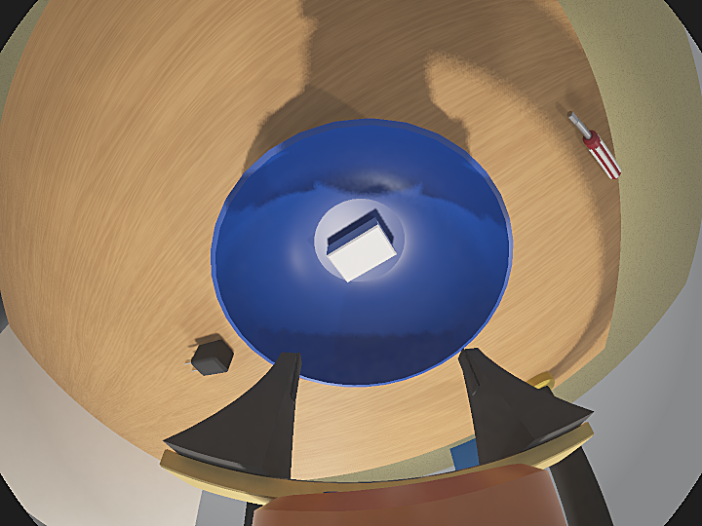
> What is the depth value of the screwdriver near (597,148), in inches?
Roughly 5.4 in
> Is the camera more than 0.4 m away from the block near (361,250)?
Nope
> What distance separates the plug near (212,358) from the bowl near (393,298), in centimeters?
Roughly 18.6 cm
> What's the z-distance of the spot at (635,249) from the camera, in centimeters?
Roughly 117.0 cm
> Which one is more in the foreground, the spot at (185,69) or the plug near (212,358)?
The spot at (185,69)
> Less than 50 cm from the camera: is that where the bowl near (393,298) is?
Yep
